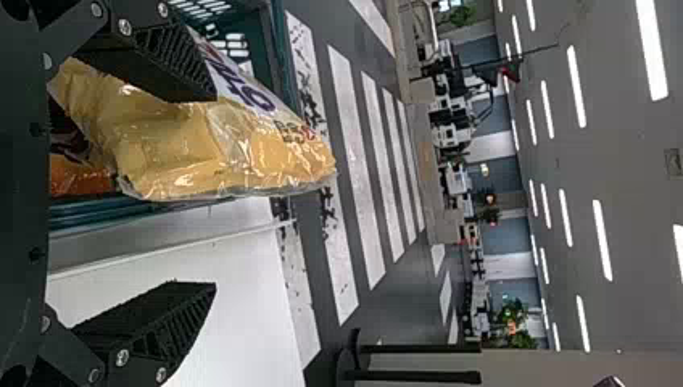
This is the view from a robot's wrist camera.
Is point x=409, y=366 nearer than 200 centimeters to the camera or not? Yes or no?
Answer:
no
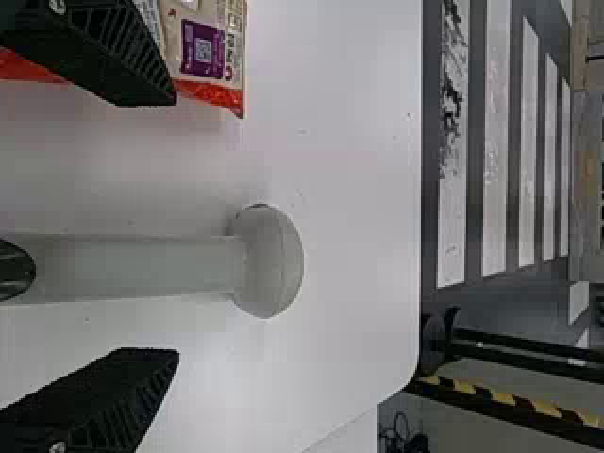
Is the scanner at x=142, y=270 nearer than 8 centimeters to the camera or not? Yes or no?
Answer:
no
